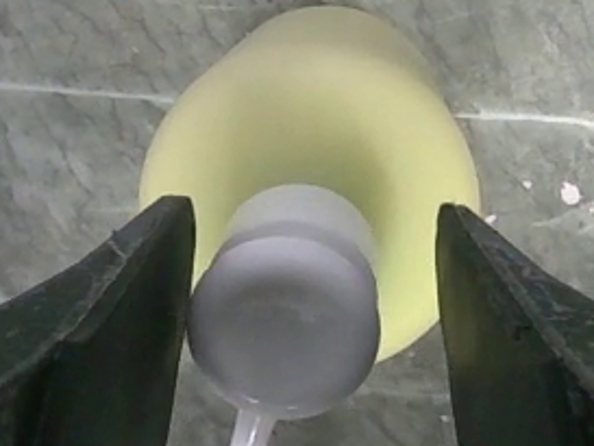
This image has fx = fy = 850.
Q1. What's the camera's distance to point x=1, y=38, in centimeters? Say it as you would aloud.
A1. Twenty-nine centimetres.

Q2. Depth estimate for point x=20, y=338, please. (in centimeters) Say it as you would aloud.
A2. Nine centimetres.

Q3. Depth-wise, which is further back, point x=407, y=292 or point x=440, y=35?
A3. Point x=440, y=35.

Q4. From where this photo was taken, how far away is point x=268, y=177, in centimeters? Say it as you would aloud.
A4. Sixteen centimetres.

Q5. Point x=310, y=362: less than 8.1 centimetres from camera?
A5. No.

